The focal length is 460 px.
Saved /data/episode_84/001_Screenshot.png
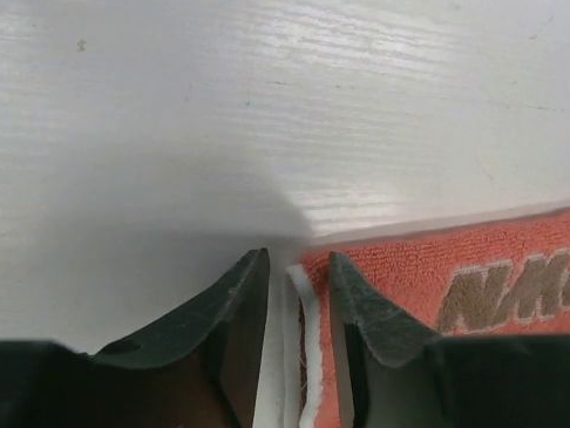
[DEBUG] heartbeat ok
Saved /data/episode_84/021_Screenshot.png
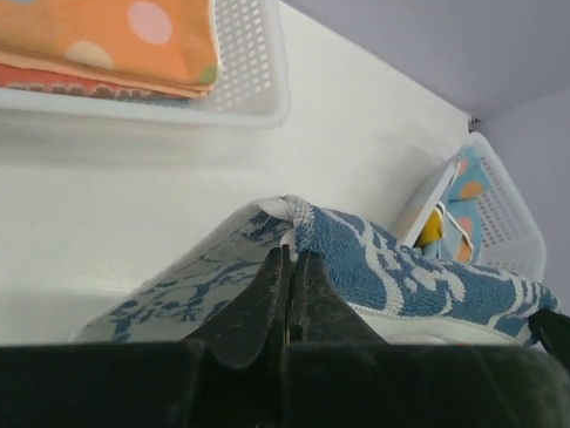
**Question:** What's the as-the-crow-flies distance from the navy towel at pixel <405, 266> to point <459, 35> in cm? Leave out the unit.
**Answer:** 63.4

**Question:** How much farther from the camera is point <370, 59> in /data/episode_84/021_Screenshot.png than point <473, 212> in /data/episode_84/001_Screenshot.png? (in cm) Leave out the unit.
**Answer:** 56.8

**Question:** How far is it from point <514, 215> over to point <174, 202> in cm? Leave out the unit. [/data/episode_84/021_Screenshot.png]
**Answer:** 56.6

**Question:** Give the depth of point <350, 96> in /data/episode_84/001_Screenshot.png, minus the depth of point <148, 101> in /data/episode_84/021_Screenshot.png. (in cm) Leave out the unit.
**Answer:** -33.0

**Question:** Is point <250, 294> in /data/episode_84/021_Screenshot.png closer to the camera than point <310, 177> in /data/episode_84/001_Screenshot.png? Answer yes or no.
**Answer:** yes

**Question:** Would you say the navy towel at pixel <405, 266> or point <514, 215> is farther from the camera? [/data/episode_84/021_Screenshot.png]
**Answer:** point <514, 215>

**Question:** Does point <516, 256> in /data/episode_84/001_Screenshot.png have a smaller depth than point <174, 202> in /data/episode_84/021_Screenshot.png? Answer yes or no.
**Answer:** yes

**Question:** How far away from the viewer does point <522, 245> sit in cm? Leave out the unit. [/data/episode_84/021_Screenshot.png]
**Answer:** 75.3

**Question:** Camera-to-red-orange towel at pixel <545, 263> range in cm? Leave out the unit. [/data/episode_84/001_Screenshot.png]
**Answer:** 18.6

